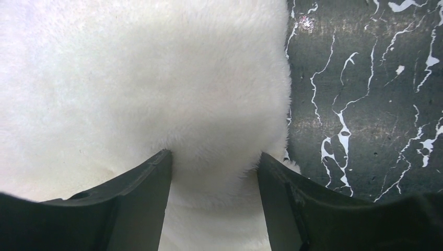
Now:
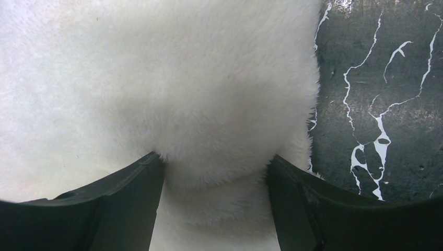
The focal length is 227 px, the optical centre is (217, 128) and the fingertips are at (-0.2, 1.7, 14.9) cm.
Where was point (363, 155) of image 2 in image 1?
[330, 146]
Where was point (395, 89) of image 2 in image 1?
[350, 90]
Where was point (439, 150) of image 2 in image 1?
[387, 139]
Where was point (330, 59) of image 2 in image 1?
[299, 66]
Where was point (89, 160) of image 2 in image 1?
[90, 154]
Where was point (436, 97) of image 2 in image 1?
[380, 95]
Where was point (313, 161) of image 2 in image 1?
[290, 154]
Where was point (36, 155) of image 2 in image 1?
[39, 150]
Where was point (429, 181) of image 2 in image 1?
[382, 166]
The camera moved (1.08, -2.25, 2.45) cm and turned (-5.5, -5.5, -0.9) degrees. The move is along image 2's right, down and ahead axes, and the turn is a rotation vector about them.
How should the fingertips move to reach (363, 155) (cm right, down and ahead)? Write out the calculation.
Same point in image 1: (330, 146)
Lens distortion: small
Without the rotation = (330, 146) rotated by (5.5, 5.5, 0.9) degrees = (358, 127)
Disparity in y = 127 - 155 = -28 px
Pixels from centre = 127 - 128 = -1 px
Depth = (focal length × move down - pixels from centre × move ahead) / disparity = (227 × (-2.25) - (-1) × 2.45) / (-28) = (-510.75 - (-2.45)) / (-28) = -508.3 / (-28) = 18.2 cm
Right of the camera ≈ 11.9 cm
Down from the camera ≈ 2.2 cm
From the fingertips = (right, down, depth) - fingertips = (11.9, 2.2, 18.2) - (-0.2, 1.7, 14.9) = (12.1, 0.5, 3.3) cm
Would the fingertips close on that exact spot? no
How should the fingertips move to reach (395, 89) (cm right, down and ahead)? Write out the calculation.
Same point in image 1: (350, 90)
Lens distortion: small
Without the rotation = (350, 90) rotated by (5.5, 5.5, 0.9) degrees = (385, 66)
Disparity in y = 66 - 89 = -23 px
Pixels from centre = 66 - 128 = -62 px
Depth = (focal length × move down - pixels from centre × move ahead) / disparity = (227 × (-2.25) - (-62) × 2.45) / (-23) = (-510.75 - (-151.9)) / (-23) = -358.85 / (-23) = 15.6 cm
Right of the camera ≈ 12.5 cm
Down from the camera ≈ -2.7 cm
From the fingertips = (right, down, depth) - fingertips = (12.5, -2.7, 15.6) - (-0.2, 1.7, 14.9) = (12.7, -4.4, 0.7) cm
Would the fingertips close on that exact spot? no
